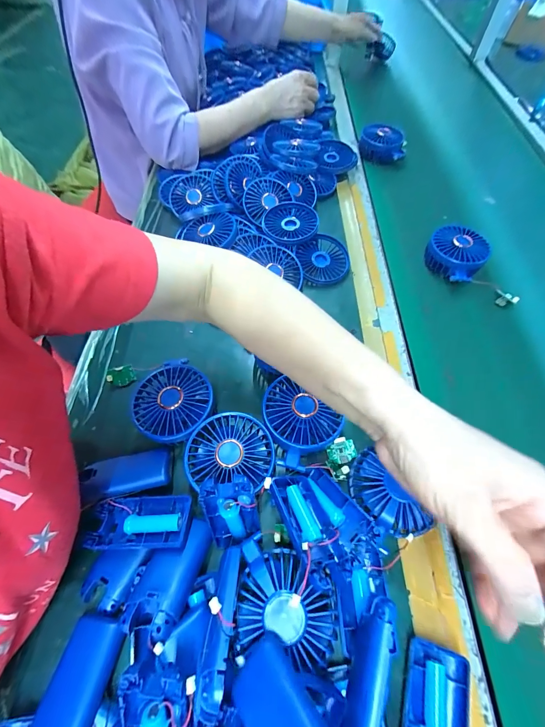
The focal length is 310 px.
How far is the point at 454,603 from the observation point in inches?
10.92

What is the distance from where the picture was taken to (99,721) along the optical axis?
23.1cm

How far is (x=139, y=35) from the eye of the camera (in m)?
0.472

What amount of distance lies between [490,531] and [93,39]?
2.521ft

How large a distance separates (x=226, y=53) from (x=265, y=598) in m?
1.132

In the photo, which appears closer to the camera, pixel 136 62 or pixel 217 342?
pixel 217 342

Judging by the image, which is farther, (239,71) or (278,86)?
(239,71)

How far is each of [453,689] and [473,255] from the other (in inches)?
18.94

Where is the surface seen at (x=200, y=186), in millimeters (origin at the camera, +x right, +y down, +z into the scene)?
(-127, -311, 548)

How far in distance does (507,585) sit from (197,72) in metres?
0.910

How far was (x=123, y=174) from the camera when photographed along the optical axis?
727mm

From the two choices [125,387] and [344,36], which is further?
[344,36]

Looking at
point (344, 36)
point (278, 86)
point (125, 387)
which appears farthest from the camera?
point (344, 36)

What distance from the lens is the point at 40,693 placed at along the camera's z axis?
25.2 cm

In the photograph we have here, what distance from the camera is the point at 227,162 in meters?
0.544

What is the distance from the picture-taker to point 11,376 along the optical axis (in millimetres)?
203

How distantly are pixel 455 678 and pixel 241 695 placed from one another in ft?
0.560

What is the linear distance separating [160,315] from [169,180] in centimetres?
40.6

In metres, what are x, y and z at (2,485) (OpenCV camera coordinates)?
(-0.161, 0.073, 0.187)

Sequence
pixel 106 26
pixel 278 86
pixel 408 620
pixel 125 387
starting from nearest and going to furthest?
pixel 408 620, pixel 125 387, pixel 106 26, pixel 278 86

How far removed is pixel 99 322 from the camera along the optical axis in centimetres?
23.5

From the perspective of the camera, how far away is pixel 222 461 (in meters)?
0.302

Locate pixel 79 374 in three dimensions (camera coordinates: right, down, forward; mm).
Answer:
(-250, 14, 403)
